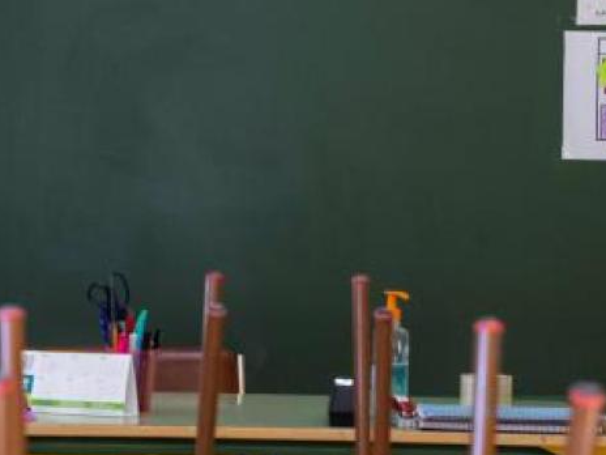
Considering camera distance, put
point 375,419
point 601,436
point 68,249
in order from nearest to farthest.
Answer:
point 375,419, point 601,436, point 68,249

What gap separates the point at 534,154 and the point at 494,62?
26cm

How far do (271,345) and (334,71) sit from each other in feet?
2.41

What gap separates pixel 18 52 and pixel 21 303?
0.66 meters

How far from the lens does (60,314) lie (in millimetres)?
4492

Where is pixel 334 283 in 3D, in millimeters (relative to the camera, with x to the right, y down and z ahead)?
(83, 145, 4535)

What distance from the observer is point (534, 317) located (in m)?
4.54

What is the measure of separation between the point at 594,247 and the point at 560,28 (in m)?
0.58

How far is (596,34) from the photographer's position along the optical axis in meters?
4.54

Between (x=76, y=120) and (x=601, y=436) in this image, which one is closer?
(x=601, y=436)

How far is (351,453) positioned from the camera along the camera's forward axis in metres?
3.89

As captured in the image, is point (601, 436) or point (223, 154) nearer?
point (601, 436)

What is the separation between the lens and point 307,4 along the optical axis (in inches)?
179

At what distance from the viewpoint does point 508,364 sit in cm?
454

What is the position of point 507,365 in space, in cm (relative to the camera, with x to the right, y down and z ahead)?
(53, 36, 454)

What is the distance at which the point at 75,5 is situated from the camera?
4.51 m

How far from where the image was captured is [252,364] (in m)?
4.51

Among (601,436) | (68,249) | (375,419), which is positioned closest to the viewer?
(375,419)

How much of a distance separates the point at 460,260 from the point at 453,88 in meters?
0.45

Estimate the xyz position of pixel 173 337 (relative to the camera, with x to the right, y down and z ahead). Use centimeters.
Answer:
(-34, 29, 452)

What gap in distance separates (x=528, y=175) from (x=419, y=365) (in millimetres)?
569

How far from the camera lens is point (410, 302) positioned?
14.8ft

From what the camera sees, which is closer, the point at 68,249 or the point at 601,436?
the point at 601,436
